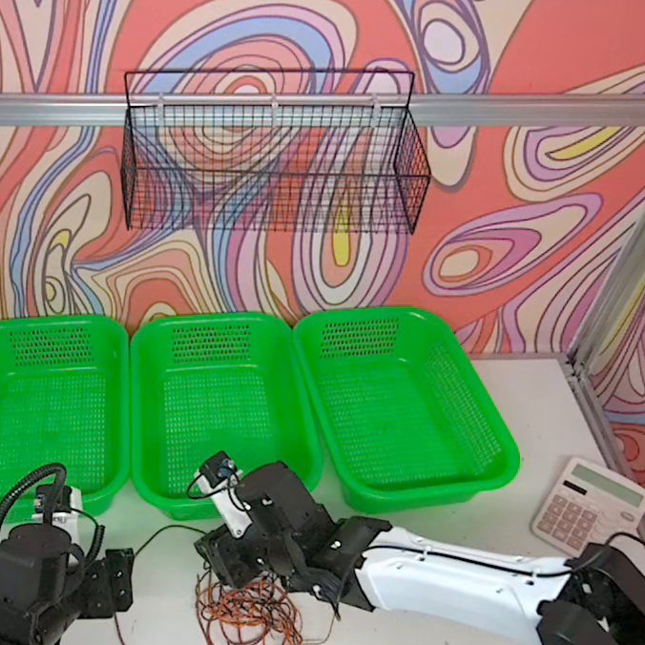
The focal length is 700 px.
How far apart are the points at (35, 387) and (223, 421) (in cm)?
32.9
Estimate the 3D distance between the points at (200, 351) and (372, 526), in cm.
61.1
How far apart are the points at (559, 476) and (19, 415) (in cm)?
85.2
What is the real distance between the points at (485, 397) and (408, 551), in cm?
54.6
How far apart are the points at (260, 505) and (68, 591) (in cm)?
21.1
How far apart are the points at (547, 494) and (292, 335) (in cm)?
45.7
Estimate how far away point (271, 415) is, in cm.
116.4
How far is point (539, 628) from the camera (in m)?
0.480
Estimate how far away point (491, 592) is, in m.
0.533
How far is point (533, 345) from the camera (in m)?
1.297
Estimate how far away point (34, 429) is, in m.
1.126
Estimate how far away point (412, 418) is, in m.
1.150
